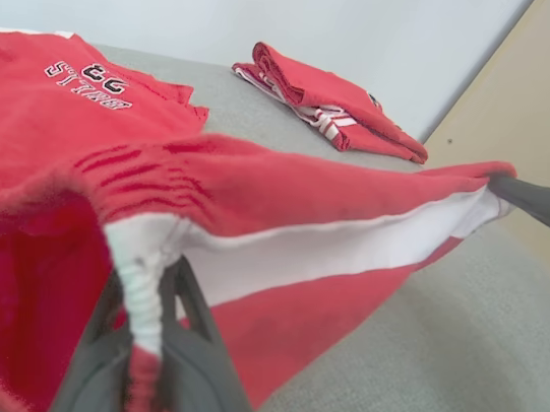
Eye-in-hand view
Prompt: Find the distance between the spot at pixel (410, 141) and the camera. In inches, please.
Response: Maybe 24.5 inches.

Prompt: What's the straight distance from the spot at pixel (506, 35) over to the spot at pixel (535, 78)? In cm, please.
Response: roughly 13.1 centimeters

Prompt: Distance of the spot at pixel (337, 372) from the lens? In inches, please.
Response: Estimated at 10.1 inches.

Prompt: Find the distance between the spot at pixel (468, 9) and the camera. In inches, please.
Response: Approximately 48.0 inches.

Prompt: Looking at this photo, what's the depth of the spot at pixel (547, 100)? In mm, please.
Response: The depth is 1342 millimeters.

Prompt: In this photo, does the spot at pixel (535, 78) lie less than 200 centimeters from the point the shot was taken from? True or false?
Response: True.

